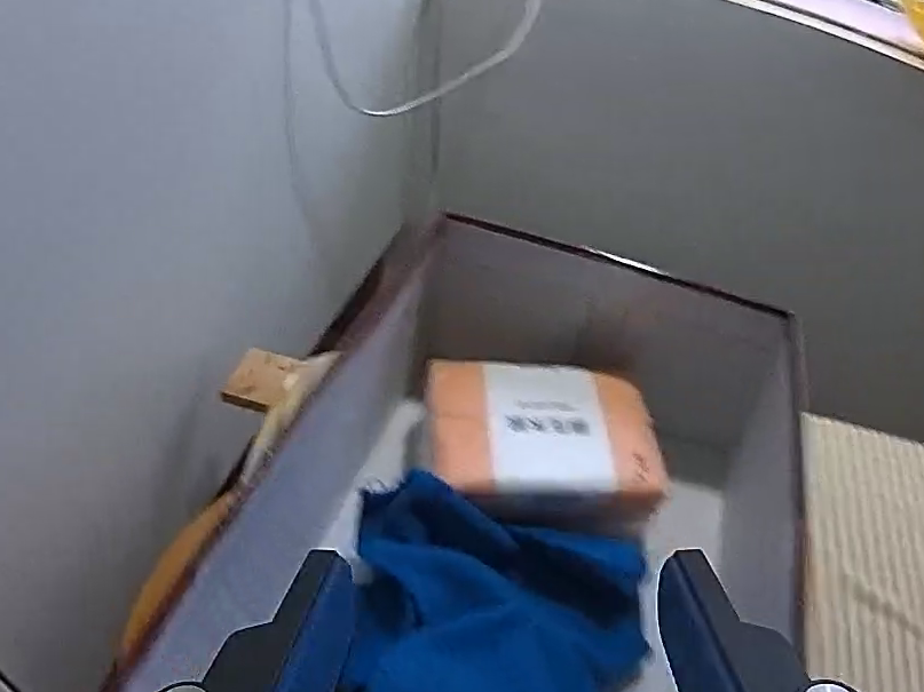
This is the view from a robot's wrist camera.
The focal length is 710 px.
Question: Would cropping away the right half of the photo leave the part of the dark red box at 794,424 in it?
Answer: No.

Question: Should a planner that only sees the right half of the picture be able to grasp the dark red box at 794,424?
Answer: Yes.

